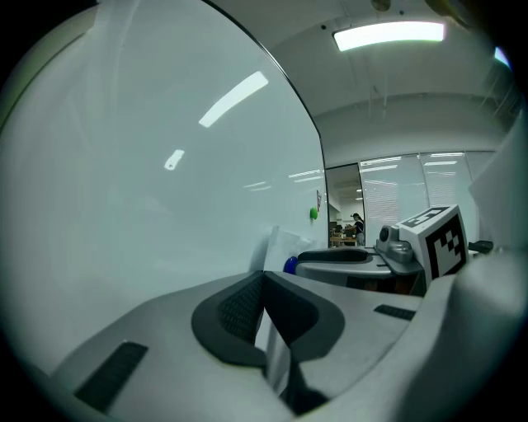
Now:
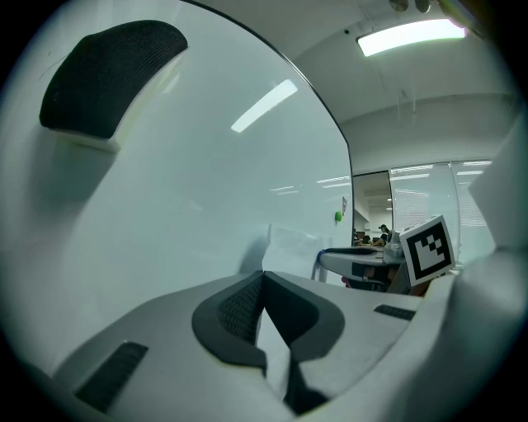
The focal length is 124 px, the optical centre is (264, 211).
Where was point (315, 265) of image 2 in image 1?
hidden
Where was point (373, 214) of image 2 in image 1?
[344, 205]
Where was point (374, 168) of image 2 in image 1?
[345, 161]
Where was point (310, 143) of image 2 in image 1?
[277, 124]
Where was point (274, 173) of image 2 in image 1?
[213, 159]
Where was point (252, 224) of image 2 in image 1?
[171, 251]
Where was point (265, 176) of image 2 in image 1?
[194, 165]
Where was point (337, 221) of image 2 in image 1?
[312, 218]
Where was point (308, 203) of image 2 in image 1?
[274, 202]
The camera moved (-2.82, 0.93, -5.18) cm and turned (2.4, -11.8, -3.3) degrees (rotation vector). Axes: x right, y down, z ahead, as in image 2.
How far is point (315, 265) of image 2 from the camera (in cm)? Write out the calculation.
Same point in image 1: hidden, so can't triangulate
Depth by eye ≈ 20.3 cm
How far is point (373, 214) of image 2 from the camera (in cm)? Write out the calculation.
Same point in image 1: (344, 205)
Lens distortion: too large to triangulate
Depth by eye ≈ 314.1 cm
